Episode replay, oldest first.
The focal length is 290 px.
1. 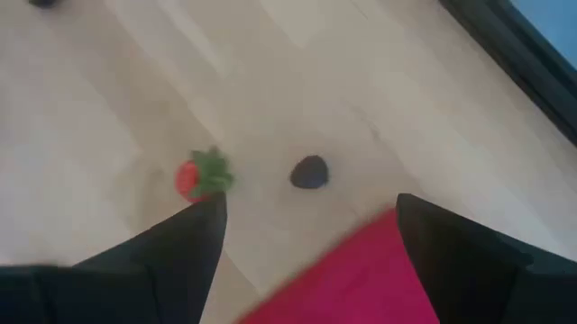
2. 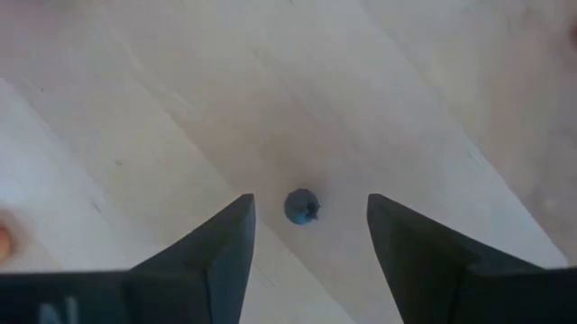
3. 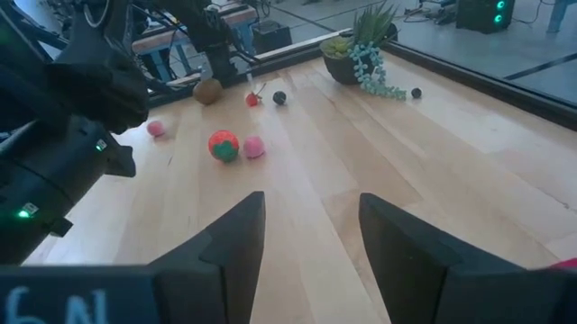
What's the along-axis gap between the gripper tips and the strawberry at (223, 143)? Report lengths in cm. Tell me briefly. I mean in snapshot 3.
About 29cm.
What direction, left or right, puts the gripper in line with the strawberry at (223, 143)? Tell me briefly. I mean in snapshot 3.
The strawberry at (223, 143)? left.
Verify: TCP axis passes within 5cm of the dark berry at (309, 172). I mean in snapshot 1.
Yep
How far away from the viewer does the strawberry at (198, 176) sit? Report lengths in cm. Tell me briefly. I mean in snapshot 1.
Maybe 19cm.
